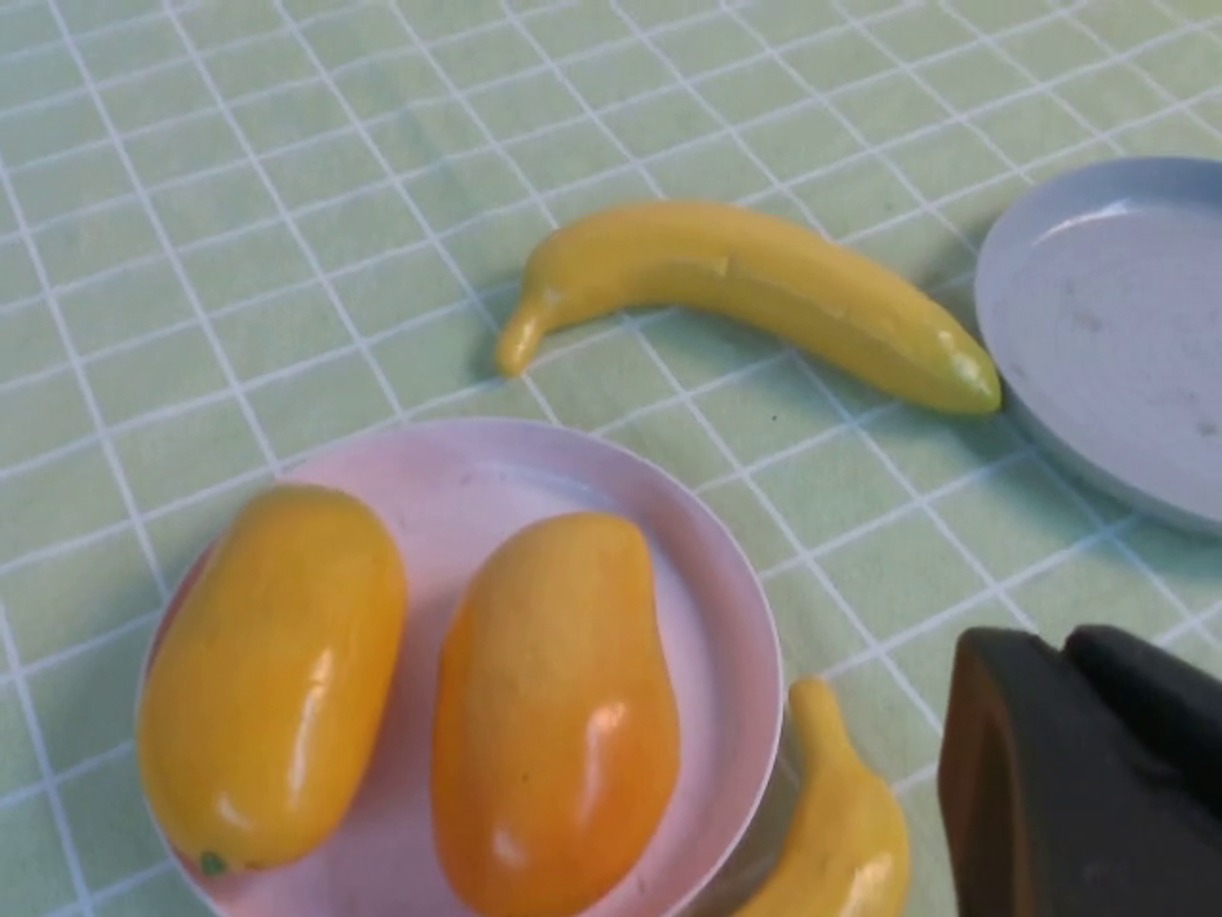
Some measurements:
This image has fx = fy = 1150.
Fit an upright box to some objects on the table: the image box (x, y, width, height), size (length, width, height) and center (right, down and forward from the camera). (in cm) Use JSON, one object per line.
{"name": "yellow banana", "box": [496, 201, 505, 214], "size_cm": [17.4, 6.0, 4.4], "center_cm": [5.0, -5.3, 42.2]}

